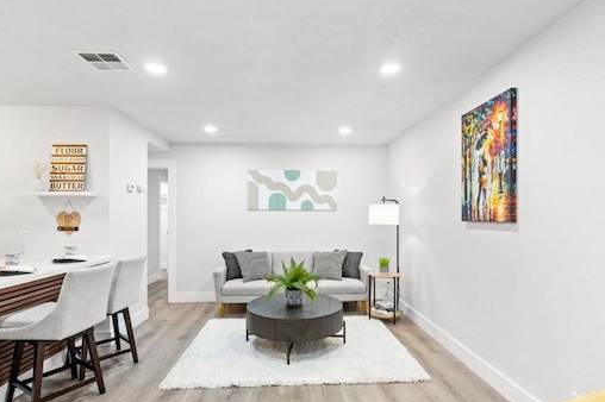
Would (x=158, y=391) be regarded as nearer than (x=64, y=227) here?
Yes

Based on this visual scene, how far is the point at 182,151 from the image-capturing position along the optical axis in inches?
222

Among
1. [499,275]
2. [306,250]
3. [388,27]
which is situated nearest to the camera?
[388,27]

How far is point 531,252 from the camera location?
93.1 inches

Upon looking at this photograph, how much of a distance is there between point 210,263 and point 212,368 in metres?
2.68

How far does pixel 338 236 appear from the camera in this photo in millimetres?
5707

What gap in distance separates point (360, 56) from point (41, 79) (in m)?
2.73

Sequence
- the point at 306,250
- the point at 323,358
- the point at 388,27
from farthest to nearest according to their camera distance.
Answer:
the point at 306,250 > the point at 323,358 > the point at 388,27

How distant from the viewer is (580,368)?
6.36 ft

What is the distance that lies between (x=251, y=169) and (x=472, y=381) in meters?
4.13

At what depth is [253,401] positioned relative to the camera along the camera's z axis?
8.18 feet

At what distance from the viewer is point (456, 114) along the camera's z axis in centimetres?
350

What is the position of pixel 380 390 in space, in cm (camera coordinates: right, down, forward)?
(61, 148, 265)

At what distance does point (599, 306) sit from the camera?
185 cm

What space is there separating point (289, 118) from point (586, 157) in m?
2.96

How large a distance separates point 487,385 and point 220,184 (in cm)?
439

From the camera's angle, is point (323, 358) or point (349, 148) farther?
point (349, 148)

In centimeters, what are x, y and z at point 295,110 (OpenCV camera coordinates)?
(-7, -100, 394)

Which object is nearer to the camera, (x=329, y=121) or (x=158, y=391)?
(x=158, y=391)

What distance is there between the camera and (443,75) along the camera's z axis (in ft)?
9.93

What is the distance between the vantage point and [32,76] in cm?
304

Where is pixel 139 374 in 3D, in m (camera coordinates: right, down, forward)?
(-1.41, 1.51, 2.95)

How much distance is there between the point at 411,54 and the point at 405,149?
2.40 m
